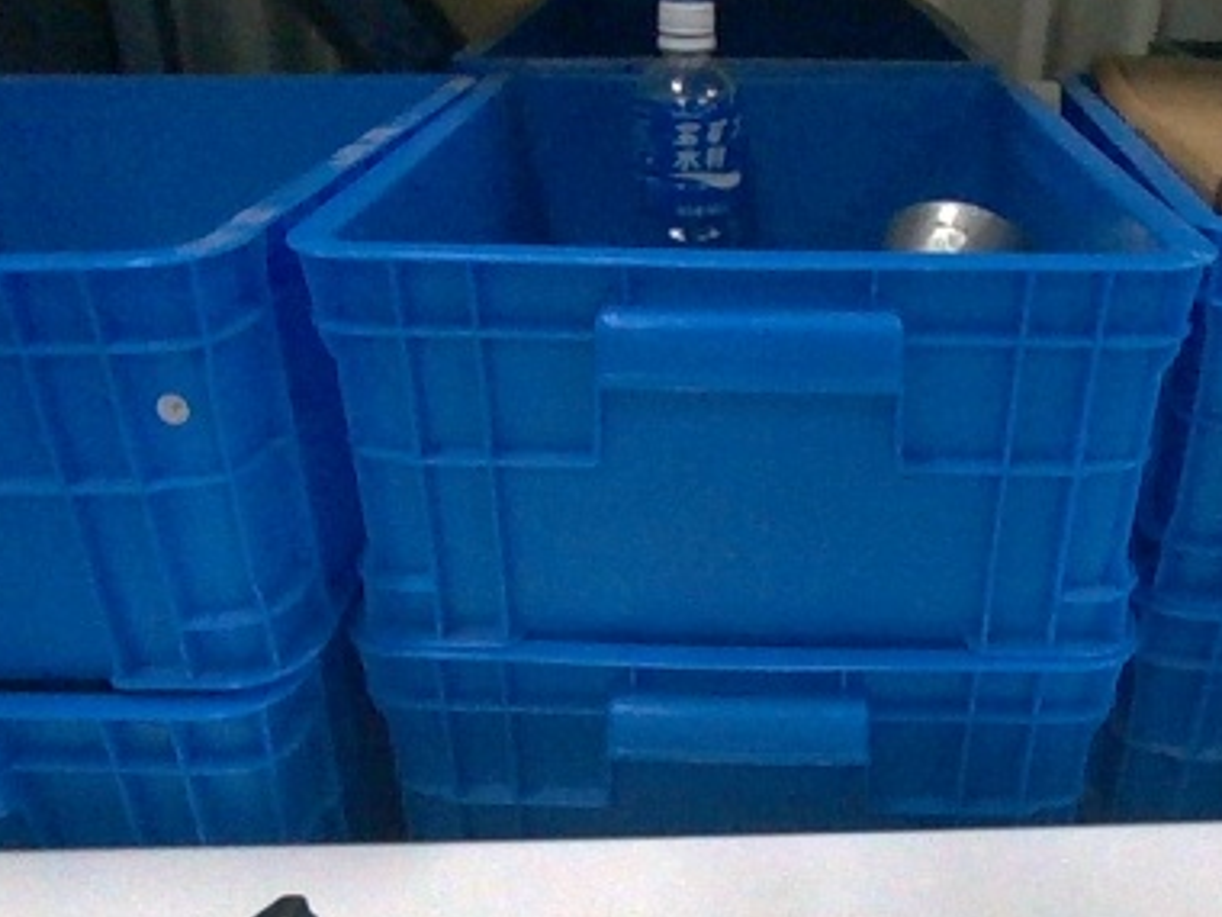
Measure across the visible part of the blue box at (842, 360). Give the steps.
Physical size ≈ 28.8 cm
Opposite edges: (339, 360), (1168, 360)
Apparent size = 1168 − 339 = 829 px
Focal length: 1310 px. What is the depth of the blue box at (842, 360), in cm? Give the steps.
Distance = focal length × physical size ÷ apparent size = 1310 × 28.8 ÷ 829 = 45.5 cm
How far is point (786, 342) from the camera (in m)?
0.429
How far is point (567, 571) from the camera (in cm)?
49.8
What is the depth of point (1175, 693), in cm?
56.9
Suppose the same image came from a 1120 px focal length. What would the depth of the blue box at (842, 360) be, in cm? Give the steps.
Distance = focal length × physical size ÷ apparent size = 1120 × 28.8 ÷ 829 = 38.9 cm
